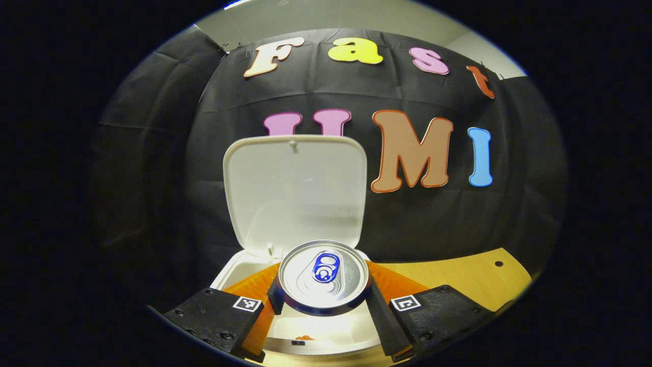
- the pop can at [323, 275] depth value: 4.2 inches
- the bin lid at [296, 189] depth value: 8.5 inches
- pixel [264, 163] depth value: 7.7 inches
- pixel [277, 183] depth value: 8.3 inches
- pixel [365, 294] depth value: 3.7 inches
